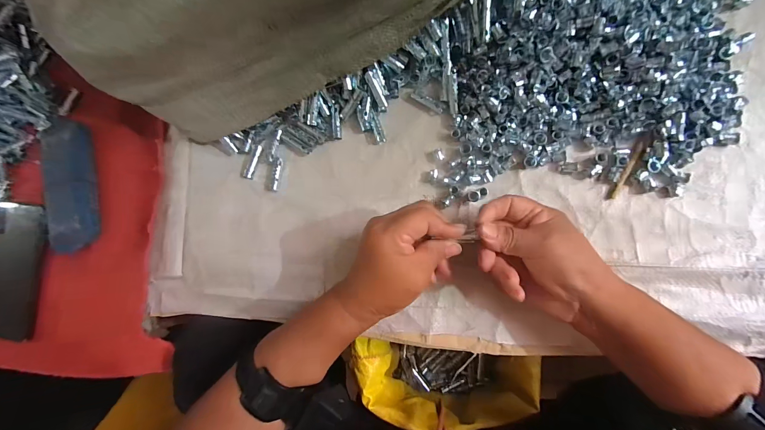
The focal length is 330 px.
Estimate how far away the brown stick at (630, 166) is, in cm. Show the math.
Endpoints: (643, 140), (614, 198)
Real span ≈ 6.2 cm
Span in the image = √((643 − 614)² + (198 − 140)²) = 65 px
Distance from the camera = focal length × real span / span in the image = 330 × 6.2 / 65 = 31.5 cm
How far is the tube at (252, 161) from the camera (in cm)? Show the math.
Endpoints: (259, 143), (246, 179)
Real span ≈ 4.4 cm
Span in the image = √((259 − 246)² + (179 − 143)²) = 38 px
Distance from the camera = focal length × real span / span in the image = 330 × 4.4 / 38 = 38.2 cm
